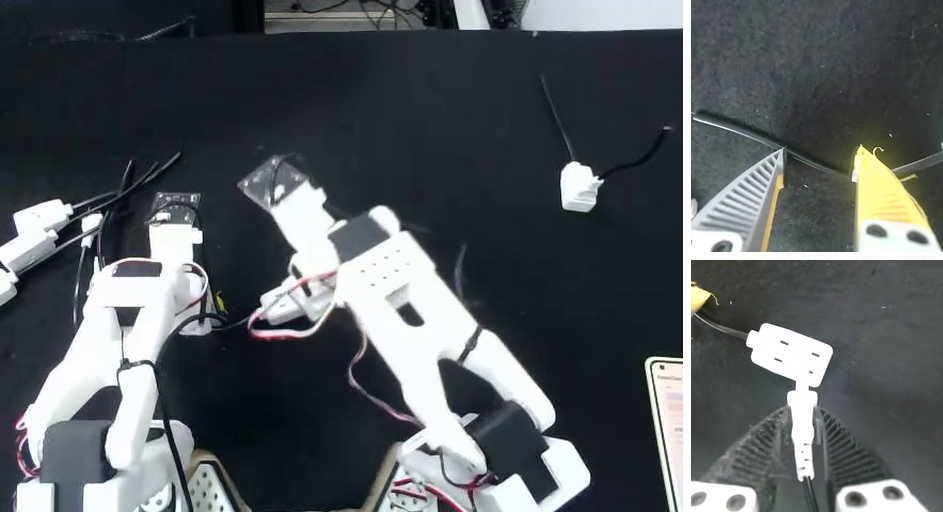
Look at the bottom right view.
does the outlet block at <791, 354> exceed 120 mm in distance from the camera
yep
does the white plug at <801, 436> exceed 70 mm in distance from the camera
yep
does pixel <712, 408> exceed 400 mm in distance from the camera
nope
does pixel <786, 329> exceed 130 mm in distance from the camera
yep
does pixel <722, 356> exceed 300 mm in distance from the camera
nope
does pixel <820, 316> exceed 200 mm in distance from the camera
nope
